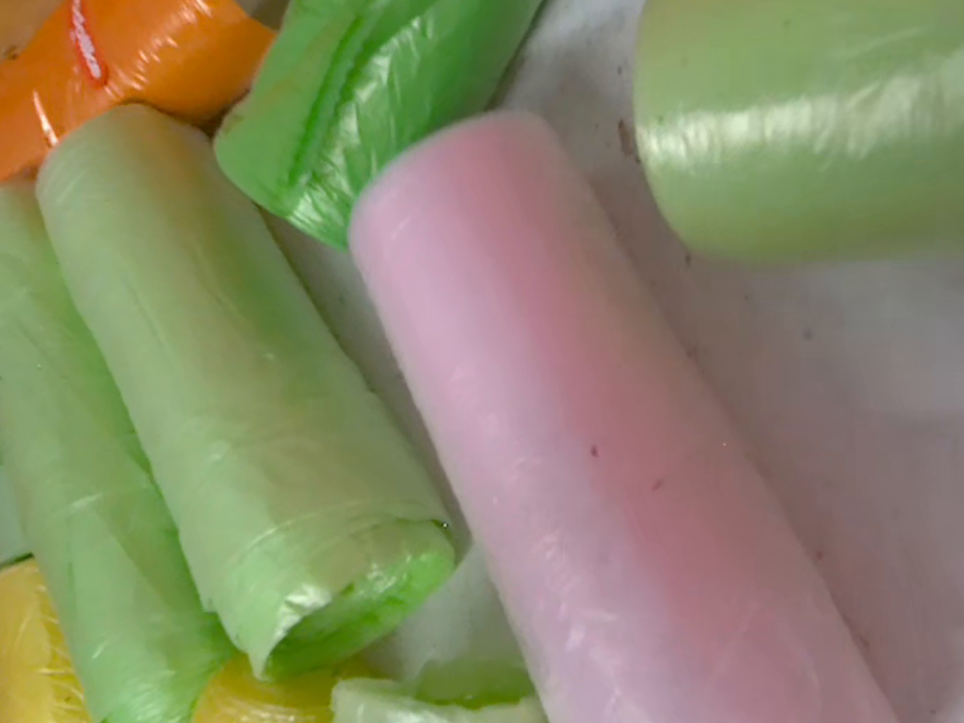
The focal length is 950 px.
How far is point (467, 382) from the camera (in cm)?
16.8
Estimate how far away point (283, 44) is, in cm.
19.8
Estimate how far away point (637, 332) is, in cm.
16.4
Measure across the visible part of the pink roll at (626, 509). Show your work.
Actual size ≈ 4.7 cm
Endpoints: (496, 584), (741, 445)
Size in the image = √((741 - 496)² + (584 - 445)²) = 282 px
